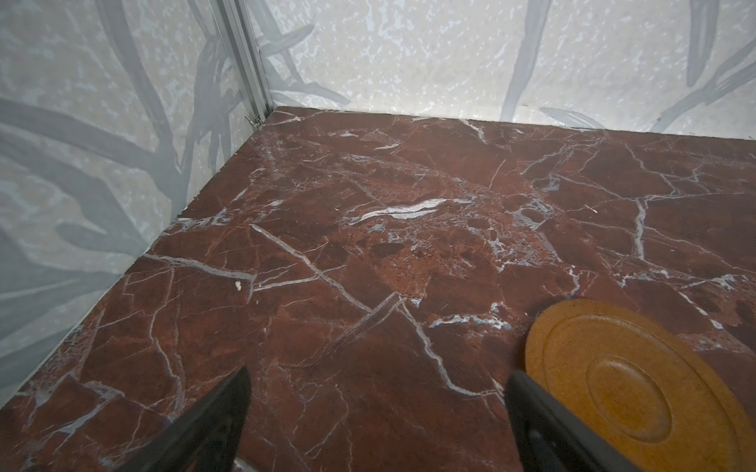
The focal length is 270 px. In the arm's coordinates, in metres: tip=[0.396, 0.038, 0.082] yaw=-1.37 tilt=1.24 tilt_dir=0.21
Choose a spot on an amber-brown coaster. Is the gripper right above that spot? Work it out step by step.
Amber-brown coaster: pixel (626, 376)
Going straight down, the gripper lands at: (378, 433)
Gap right in the image ≈ 0.145 m
Gap up in the image ≈ 0.022 m
Image right, in the arm's axes = (cos(yaw), sin(yaw)) = (cos(-1.37), sin(-1.37)) = (0.199, -0.980)
Image up, in the arm's axes = (-sin(yaw), cos(yaw)) = (0.980, 0.199)
Move = gap right × image right + gap up × image up = 0.145 × (0.199, -0.980) + 0.022 × (0.980, 0.199) = (0.050, -0.138) m
Goal = tip + move = (0.396, 0.038) + (0.050, -0.138) = (0.446, -0.100) m
Distance to move = √(0.050² + (-0.138)²) = 0.147 m
Lined up (within 0.02 m)? 0.147 ≥ 0.02, so no
